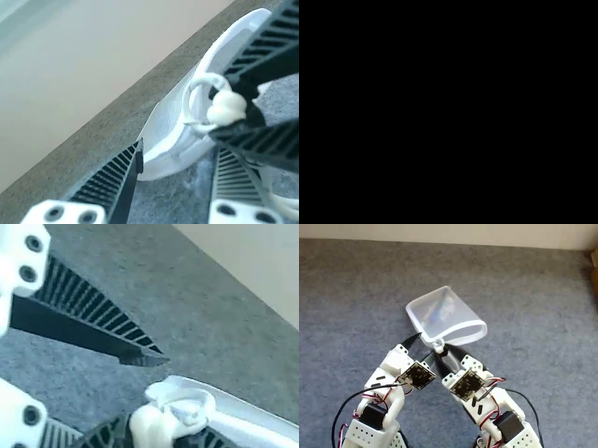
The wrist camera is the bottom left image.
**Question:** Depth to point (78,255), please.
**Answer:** 0.48m

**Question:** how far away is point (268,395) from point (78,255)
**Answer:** 0.24m

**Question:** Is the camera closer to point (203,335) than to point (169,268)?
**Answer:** yes

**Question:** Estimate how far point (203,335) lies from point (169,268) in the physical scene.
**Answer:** 0.13m

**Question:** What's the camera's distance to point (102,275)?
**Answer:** 0.46m

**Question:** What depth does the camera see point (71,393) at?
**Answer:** 0.32m

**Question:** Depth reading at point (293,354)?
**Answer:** 0.49m

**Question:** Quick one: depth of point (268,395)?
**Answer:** 0.41m

